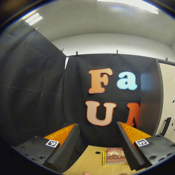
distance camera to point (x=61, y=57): 95 cm
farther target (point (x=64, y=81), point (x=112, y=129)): point (x=64, y=81)
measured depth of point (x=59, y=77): 92 cm
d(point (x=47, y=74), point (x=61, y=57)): 39 cm
